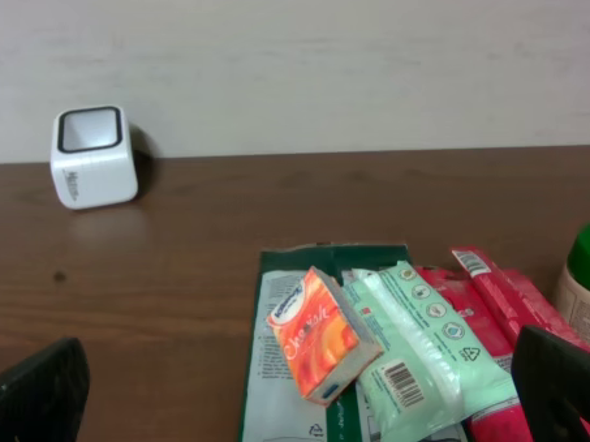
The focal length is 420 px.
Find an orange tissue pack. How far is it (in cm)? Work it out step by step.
Location: (328, 343)
Endpoints: (289, 367), (350, 306)
Span in pixels = √((350 - 289)² + (367 - 306)²) = 86 px
True span ≈ 5.4 cm
Distance from the camera = focal length × true span / span in pixels = 420 × 5.4 / 86 = 26.4 cm
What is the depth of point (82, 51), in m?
0.54
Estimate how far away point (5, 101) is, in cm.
56.8
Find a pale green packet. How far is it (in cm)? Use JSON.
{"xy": [435, 380], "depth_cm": 23.9}
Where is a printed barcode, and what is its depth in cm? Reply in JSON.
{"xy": [397, 374], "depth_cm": 24.5}
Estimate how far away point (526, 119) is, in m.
0.59
